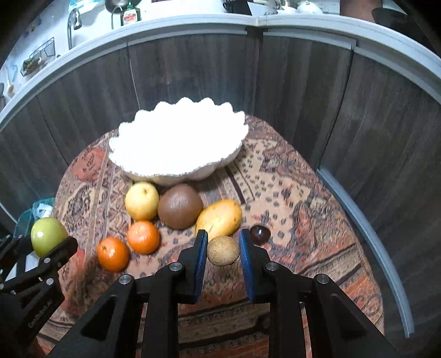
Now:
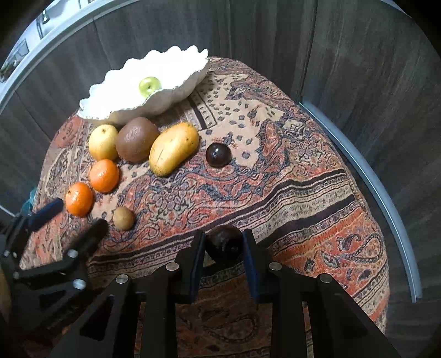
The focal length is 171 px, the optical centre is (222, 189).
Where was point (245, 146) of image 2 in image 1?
[281, 226]
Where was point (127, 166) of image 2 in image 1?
[166, 229]
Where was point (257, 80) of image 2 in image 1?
[285, 150]
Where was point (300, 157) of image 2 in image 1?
[323, 236]
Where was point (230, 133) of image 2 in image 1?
[267, 212]
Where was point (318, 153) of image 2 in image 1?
[337, 230]
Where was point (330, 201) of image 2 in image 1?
[343, 272]
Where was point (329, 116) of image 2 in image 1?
[344, 185]
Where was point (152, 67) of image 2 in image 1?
[183, 117]
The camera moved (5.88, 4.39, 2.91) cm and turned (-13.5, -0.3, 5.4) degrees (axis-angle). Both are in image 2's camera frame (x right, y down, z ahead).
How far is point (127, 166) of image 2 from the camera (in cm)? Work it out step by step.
Same point in image 1: (166, 229)
Lens distortion: too large to triangulate
Depth by eye ≈ 21.5 cm
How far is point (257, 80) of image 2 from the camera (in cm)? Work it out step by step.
Same point in image 1: (285, 150)
Lens distortion: too large to triangulate
Depth by eye ≈ 29.5 cm
